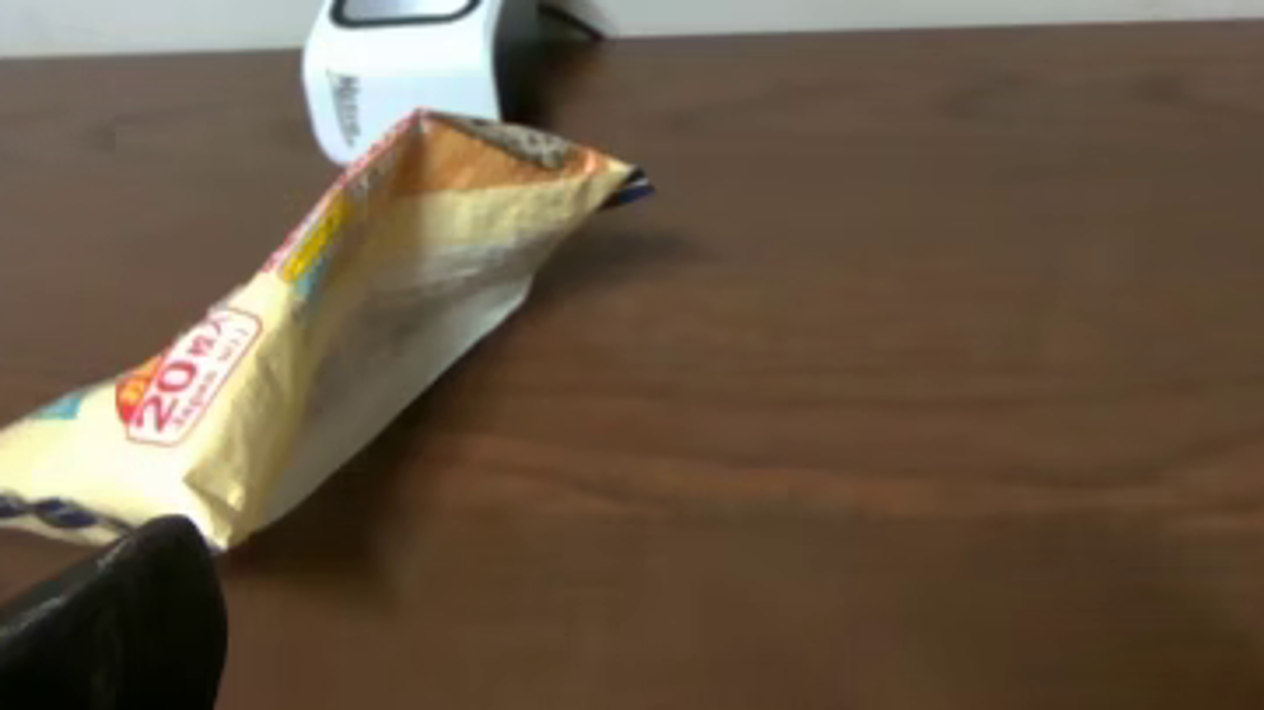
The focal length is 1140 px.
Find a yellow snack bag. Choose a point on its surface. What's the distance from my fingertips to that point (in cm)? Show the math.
Where the fingertips would meet: at (774, 614), depth ~ 9.5 cm
Yellow snack bag: at (215, 431), depth ~ 27.9 cm
Ahead = object depth - fingertip depth = 27.9 - 9.5 = 18.4 cm
Right of the fingertips ~ -13.8 cm
Down from the fingertips ~ 2.3 cm
Distance = sqrt(ahead**2 + right**2 + down**2) = sqrt(18.4**2 + (-13.8)**2 + 2.3**2) = 23.1 cm
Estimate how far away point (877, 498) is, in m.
0.325
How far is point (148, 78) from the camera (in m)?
0.645
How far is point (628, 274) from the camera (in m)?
0.435
